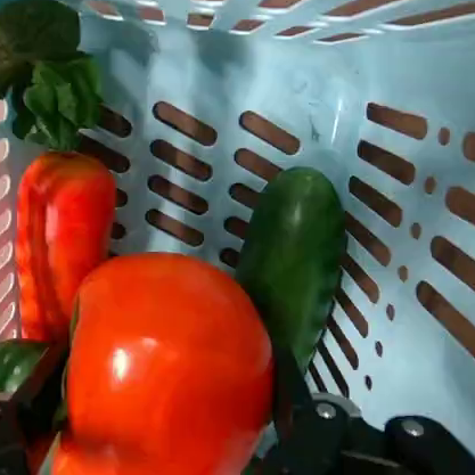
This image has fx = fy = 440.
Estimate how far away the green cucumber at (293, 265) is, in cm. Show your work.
Actual size ~ 4.7 cm
Edges: (240, 249), (338, 280)
Size in the image = sqrt((338 - 240)**2 + (280 - 249)**2) = 103 px
Distance = focal length * actual size / size in the image = 440 * 4.7 / 103 = 20.1 cm
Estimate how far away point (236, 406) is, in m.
0.116
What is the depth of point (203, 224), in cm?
22.8
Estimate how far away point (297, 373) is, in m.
0.126
